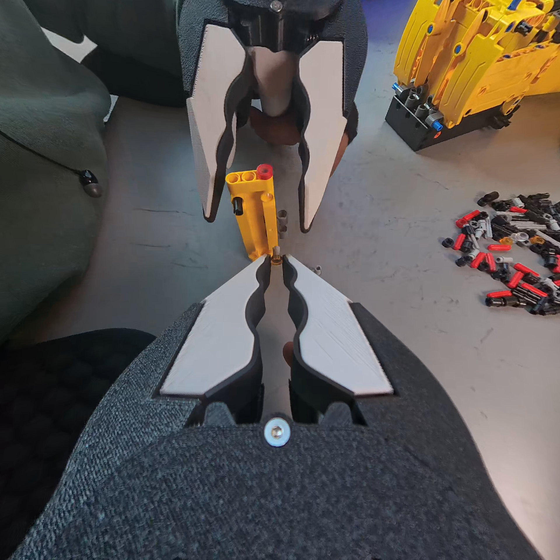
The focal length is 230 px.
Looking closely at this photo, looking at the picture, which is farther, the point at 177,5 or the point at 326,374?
the point at 177,5

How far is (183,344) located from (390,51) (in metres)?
0.439

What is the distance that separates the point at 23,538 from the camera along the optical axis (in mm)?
117

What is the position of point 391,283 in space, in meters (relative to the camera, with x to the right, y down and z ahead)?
(0.089, 0.003, 0.187)

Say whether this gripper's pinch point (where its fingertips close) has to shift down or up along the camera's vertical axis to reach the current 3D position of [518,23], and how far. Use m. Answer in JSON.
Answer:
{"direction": "up", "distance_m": 0.152}

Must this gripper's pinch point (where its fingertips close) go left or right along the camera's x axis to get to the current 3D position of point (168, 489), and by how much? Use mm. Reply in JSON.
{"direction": "left", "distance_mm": 21}

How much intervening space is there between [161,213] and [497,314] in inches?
11.38

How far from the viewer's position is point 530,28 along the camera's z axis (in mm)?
150

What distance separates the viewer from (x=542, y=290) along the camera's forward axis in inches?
7.08

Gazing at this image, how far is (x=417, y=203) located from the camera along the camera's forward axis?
8.51 inches

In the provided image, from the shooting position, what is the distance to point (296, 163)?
23.9 centimetres

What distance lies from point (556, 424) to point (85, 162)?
409 millimetres

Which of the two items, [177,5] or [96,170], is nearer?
[177,5]

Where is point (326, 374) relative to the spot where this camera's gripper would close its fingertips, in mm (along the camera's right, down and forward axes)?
(13, 42, -85)

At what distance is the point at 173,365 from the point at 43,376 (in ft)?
0.466

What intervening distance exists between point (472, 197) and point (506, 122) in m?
0.093

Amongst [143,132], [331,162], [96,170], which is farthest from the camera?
[143,132]

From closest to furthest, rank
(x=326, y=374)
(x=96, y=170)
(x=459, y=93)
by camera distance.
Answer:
(x=326, y=374) → (x=459, y=93) → (x=96, y=170)

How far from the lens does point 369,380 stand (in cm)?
6.6

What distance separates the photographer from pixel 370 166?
0.235 metres

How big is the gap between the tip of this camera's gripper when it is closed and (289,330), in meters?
0.057

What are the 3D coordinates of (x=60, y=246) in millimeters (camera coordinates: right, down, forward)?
(-170, -26, 182)

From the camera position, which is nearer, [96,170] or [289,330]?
[289,330]

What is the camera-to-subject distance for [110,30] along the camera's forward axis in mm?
232

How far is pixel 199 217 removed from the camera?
0.216 m

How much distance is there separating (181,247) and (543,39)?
340 millimetres

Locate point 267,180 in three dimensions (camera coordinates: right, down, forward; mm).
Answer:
(-6, -49, 116)
